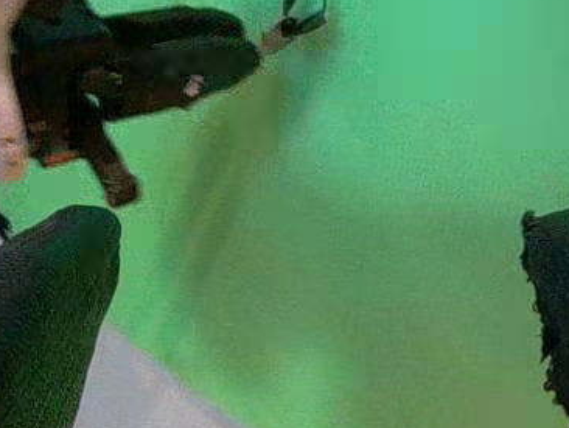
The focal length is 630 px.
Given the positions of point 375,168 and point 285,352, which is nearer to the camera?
point 375,168

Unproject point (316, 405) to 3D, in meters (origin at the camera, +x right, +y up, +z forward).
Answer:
(0.017, -0.103, 0.349)

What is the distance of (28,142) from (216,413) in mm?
264

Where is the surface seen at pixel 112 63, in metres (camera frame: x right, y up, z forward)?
(-0.058, 0.051, 0.210)

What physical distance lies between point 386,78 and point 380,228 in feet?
0.219

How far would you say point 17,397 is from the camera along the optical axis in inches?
2.55

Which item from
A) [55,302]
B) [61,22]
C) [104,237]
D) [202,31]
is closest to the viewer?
[55,302]

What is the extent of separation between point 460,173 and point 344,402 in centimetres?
14.7

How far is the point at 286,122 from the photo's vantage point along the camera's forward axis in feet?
0.967

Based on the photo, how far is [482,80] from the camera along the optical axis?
228 mm

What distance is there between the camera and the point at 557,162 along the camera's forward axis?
221 mm

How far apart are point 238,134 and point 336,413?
0.155m

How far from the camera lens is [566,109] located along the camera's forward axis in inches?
8.37

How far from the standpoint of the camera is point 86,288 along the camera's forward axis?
0.087 meters

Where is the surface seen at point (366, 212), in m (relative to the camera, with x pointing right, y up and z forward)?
(0.036, 0.001, 0.283)

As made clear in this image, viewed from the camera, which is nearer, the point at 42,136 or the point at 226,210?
the point at 42,136

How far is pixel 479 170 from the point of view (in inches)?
9.50

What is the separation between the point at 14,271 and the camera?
7.4 centimetres

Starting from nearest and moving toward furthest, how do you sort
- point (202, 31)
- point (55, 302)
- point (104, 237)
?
point (55, 302), point (104, 237), point (202, 31)

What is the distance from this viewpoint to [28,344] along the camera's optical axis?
6.7cm

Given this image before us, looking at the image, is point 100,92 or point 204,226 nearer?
point 100,92
